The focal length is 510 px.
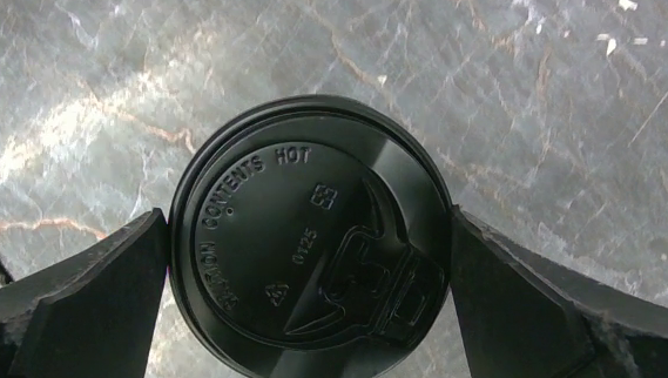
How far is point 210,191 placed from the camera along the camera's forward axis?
134 mm

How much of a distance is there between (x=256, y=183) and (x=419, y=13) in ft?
0.556

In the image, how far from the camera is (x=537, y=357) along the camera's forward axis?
0.093 metres

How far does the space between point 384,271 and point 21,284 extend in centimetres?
8.7

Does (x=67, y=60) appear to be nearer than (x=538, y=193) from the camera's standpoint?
Yes

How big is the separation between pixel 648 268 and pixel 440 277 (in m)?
0.211

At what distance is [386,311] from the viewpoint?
0.142m

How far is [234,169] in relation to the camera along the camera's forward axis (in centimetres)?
13.3

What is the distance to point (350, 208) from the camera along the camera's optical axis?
0.138 m

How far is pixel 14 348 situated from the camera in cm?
7.1

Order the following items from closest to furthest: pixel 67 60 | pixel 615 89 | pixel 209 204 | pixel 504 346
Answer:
pixel 504 346
pixel 209 204
pixel 67 60
pixel 615 89

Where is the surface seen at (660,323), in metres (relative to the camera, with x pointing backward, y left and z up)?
(-0.073, -0.045, -0.019)

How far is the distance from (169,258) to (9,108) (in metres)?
0.160

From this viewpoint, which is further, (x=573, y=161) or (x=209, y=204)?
(x=573, y=161)

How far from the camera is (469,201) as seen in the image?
0.276 meters

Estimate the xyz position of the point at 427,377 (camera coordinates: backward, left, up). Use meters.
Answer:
(-0.284, -0.051, -0.103)

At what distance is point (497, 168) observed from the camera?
276 mm

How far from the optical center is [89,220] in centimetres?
25.1

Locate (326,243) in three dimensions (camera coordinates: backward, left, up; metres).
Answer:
(-0.138, 0.002, -0.015)

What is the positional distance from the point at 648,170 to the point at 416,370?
17.0 cm

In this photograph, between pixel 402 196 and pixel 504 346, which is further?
pixel 402 196

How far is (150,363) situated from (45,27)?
0.583ft

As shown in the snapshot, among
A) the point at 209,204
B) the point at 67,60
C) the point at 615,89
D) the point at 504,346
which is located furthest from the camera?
the point at 615,89
